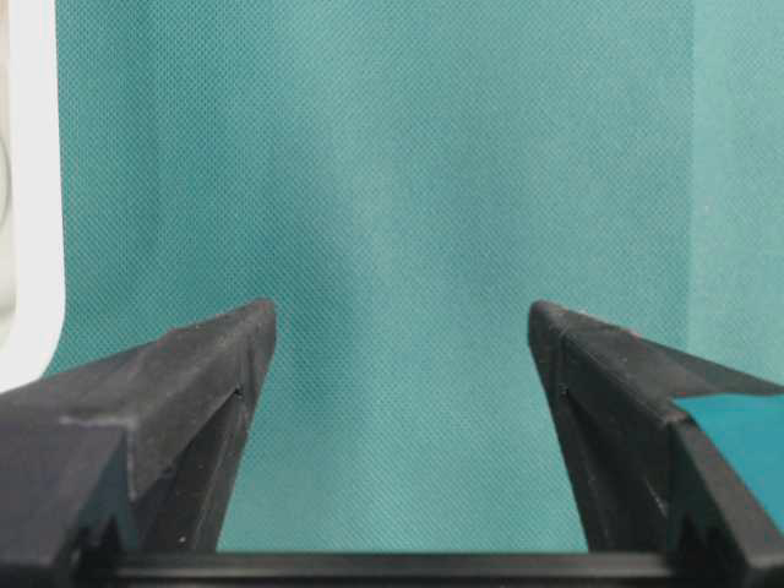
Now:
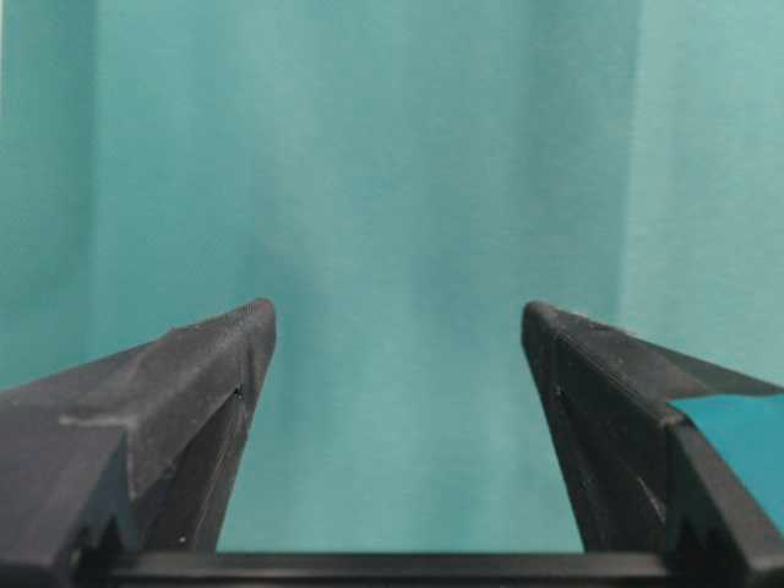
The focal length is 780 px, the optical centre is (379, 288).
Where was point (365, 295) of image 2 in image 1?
[431, 284]
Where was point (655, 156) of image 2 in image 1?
[723, 124]
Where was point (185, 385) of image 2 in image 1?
on the gripper
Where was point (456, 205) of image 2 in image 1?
[519, 186]
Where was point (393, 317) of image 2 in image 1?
[461, 305]
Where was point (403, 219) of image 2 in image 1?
[466, 205]
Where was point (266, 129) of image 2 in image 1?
[323, 121]
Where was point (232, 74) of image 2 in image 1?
[285, 68]
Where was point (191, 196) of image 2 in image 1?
[252, 193]
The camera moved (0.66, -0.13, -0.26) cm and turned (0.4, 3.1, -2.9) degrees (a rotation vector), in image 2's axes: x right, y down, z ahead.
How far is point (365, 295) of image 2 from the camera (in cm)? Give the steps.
In image 1: (431, 284)
Lens distortion: small
Corrected for the turn = (431, 284) rotated by (-0.4, -3.1, 2.9) degrees = (389, 291)
Disparity in x = 389 - 365 = 24 px
Pixels from centre = 389 - 379 = 10 px
Depth = (focal length × move right - pixels from centre × move ahead) / disparity = (780 × 0.66 - 10 × (-0.26)) / 24 = (514.8 - (-2.6)) / 24 = 517.4 / 24 = 21.6 cm
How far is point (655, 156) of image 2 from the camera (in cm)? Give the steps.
In image 1: (723, 124)
Lens distortion: small
Corrected for the turn = (723, 124) rotated by (-0.4, -3.1, 2.9) degrees = (681, 149)
Disparity in x = 681 - 655 = 26 px
Pixels from centre = 681 - 379 = 302 px
Depth = (focal length × move right - pixels from centre × move ahead) / disparity = (780 × 0.66 - 302 × (-0.26)) / 26 = (514.8 - (-78.52)) / 26 = 593.32 / 26 = 22.8 cm
